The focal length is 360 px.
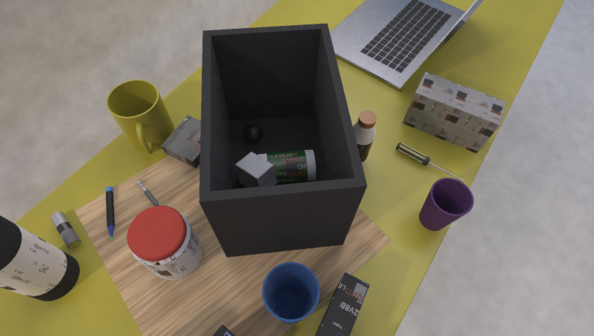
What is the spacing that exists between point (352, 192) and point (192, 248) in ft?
0.88

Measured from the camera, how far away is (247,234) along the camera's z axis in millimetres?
527

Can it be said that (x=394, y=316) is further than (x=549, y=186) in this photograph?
No

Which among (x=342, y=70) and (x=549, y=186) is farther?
(x=549, y=186)

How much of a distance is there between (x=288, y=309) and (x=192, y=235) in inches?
7.42

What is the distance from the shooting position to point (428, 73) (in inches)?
27.80

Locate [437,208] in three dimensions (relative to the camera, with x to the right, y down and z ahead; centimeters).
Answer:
(22.1, 6.3, 56.4)

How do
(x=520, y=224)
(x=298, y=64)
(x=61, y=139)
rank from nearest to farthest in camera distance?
(x=298, y=64), (x=61, y=139), (x=520, y=224)

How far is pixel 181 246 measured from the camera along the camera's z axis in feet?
1.70

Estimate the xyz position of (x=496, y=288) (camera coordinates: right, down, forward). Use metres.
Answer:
(0.817, 0.491, 1.467)

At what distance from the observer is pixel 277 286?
540mm

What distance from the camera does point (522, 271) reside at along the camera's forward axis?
1503 millimetres

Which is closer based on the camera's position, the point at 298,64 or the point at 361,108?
the point at 298,64

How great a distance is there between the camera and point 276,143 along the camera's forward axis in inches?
28.47

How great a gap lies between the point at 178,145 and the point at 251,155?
0.587ft

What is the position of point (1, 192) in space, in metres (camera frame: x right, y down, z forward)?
(-0.581, 0.047, 0.706)

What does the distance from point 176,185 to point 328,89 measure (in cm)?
33.6

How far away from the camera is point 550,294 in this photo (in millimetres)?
1459

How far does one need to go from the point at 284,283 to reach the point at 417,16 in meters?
0.76

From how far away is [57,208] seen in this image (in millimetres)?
647

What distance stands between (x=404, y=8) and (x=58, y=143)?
0.89 meters

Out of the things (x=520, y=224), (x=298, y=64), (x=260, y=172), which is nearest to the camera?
(x=260, y=172)

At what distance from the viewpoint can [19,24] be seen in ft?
1.91
